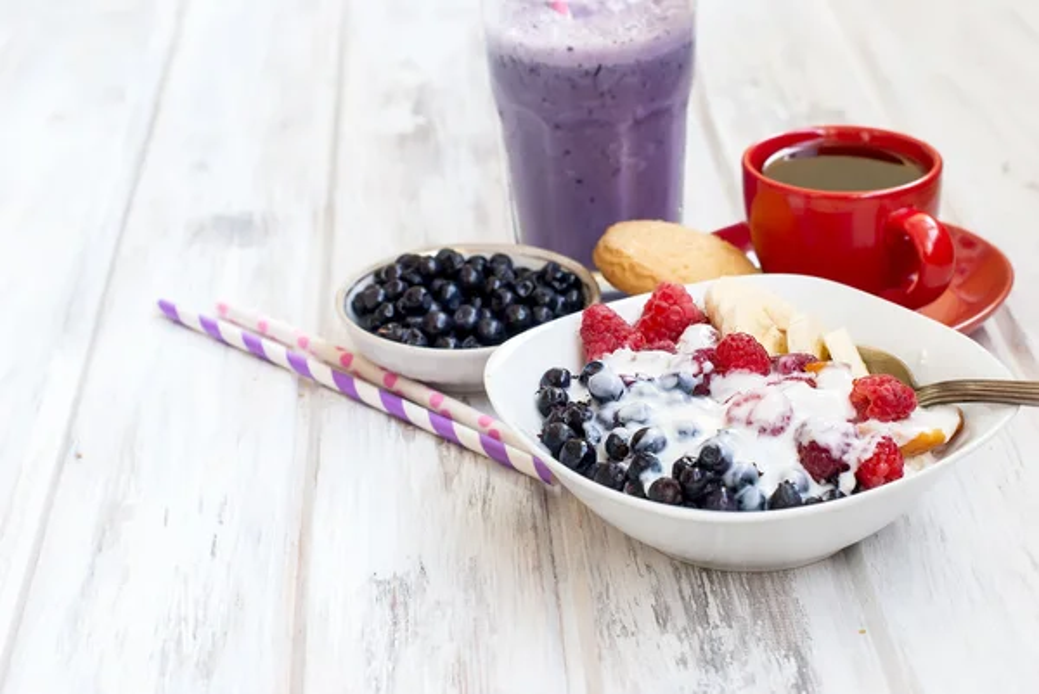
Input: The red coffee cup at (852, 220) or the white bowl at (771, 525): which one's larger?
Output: the white bowl
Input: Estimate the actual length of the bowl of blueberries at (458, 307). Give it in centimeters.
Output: about 9.9 cm
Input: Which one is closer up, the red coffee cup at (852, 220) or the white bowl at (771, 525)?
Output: the white bowl
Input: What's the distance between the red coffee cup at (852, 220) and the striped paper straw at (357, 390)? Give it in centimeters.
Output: about 20.6 cm
